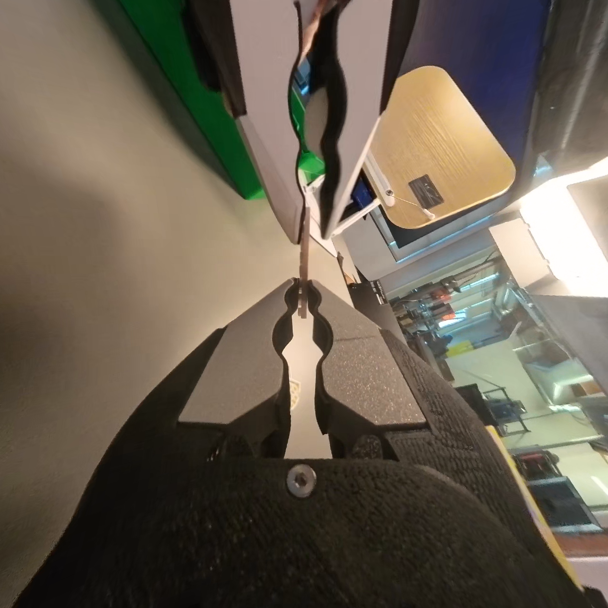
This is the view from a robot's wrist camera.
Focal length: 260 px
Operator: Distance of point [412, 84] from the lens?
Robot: approximately 21.6 inches
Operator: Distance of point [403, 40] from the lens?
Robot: approximately 4.3 inches
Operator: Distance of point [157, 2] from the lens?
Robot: approximately 10.1 inches
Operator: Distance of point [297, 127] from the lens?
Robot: approximately 19.4 inches
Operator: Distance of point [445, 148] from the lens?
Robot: approximately 19.8 inches
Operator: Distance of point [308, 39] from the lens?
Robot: approximately 5.1 inches
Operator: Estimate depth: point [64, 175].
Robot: approximately 5.5 inches
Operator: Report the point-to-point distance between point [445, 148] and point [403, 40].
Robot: approximately 19.5 inches
